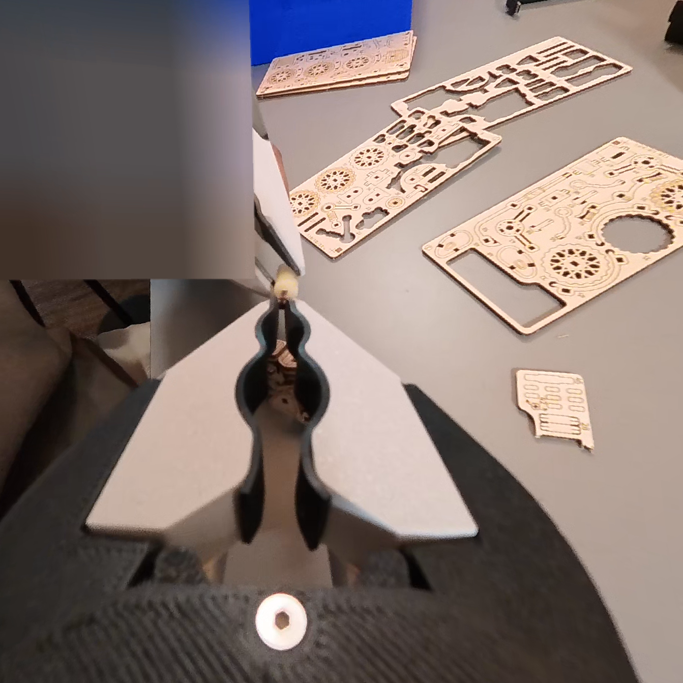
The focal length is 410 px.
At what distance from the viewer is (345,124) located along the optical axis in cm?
39.2

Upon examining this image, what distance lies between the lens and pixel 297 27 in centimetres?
46.8

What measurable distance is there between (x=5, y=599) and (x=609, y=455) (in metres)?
0.221

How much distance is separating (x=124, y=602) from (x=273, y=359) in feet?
0.543

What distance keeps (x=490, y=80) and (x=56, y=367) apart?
43.0 centimetres

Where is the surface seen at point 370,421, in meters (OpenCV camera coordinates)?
(0.005, 0.016, 0.086)

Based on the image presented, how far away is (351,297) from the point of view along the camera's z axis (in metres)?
0.272

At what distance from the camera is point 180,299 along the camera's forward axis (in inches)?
11.54

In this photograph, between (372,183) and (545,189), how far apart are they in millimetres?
119

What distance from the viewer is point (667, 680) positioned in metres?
0.156

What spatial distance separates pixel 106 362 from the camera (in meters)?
0.299

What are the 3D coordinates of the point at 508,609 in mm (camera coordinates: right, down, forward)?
(21, 36, 59)

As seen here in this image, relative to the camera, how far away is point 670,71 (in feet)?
1.161

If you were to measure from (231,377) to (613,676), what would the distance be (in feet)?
0.250

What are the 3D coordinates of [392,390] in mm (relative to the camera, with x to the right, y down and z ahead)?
(10, 11, 95)

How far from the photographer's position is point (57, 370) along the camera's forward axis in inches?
8.97

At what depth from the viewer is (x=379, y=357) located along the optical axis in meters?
0.243

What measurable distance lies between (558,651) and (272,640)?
0.116 feet
